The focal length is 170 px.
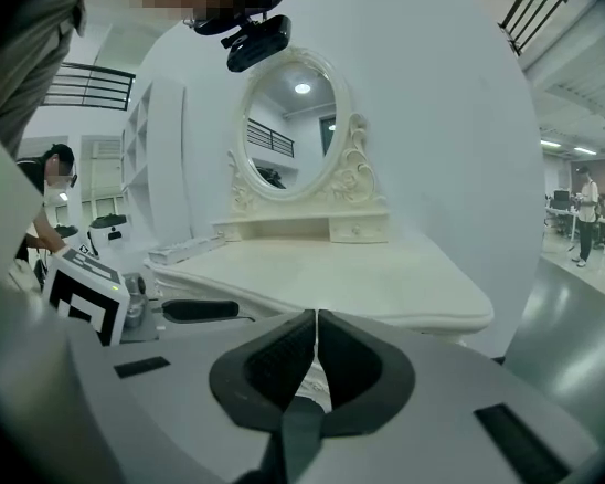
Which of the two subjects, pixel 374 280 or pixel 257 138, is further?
pixel 257 138

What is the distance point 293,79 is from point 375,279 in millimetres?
833

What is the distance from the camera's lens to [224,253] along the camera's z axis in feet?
1.691

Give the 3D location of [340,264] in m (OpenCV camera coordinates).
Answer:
(0.079, 0.048, 0.342)

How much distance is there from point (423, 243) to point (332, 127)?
0.509 m

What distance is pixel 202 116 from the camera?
0.797 meters

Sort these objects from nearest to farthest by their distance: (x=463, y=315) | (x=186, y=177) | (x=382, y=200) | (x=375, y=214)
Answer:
(x=463, y=315) → (x=375, y=214) → (x=382, y=200) → (x=186, y=177)

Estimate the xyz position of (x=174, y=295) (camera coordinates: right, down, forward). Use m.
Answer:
(-0.399, 0.171, 0.450)

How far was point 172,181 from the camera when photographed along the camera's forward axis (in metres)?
0.927

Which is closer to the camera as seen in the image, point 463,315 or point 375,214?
point 463,315

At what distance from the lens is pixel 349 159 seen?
0.506 metres

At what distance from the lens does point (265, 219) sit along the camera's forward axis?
59.3cm

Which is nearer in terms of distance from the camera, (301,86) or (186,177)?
(301,86)

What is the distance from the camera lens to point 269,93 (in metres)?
0.597

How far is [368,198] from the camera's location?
1.681ft

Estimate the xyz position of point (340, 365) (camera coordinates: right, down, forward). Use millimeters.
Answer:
(20, 69, 80)

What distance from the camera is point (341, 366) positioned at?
0.079 m

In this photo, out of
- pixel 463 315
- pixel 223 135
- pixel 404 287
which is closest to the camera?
pixel 463 315

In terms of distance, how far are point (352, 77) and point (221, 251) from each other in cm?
78.9

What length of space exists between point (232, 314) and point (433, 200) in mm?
617

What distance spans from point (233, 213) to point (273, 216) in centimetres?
30.7

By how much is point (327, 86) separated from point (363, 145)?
0.299 metres

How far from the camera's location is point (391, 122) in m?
0.432
